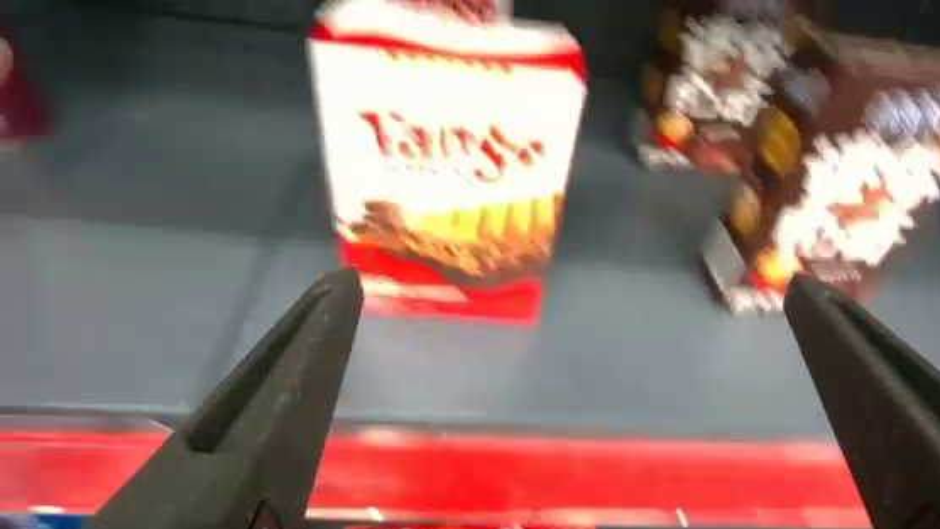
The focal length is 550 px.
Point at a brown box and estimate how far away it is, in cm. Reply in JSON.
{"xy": [888, 112], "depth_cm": 25.1}
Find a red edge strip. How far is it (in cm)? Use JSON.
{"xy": [399, 474], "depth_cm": 25.4}
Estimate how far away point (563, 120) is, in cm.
23.5
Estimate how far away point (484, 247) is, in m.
0.277
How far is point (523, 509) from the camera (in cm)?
27.1
